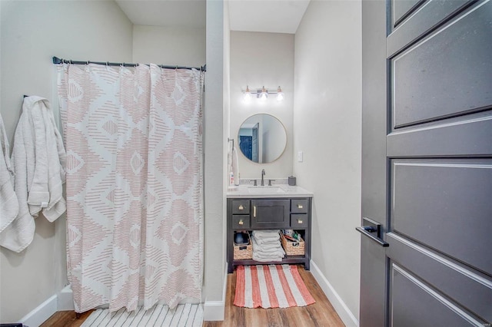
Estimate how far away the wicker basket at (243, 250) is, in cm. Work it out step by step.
Endpoints: (250, 240), (250, 259)
Actual size ≈ 21.5 cm
Apparent size = 259 - 240 = 19 px
Focal length ≈ 180 px
Depth = focal length × actual size / apparent size = 180 × 21.5 / 19 = 203.7 cm
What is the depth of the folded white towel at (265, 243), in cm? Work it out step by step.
Endpoints: (252, 243), (281, 243)
Actual size ≈ 31.2 cm
Apparent size = 281 - 252 = 29 px
Depth = focal length × actual size / apparent size = 180 × 31.2 / 29 = 193.7 cm
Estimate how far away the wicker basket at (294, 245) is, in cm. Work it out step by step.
Endpoints: (281, 244), (305, 244)
Actual size ≈ 26.0 cm
Apparent size = 305 - 281 = 24 px
Depth = focal length × actual size / apparent size = 180 × 26.0 / 24 = 195.0 cm
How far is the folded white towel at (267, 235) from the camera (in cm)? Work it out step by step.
Endpoints: (252, 234), (279, 234)
Actual size ≈ 30.3 cm
Apparent size = 279 - 252 = 27 px
Depth = focal length × actual size / apparent size = 180 × 30.3 / 27 = 202.0 cm
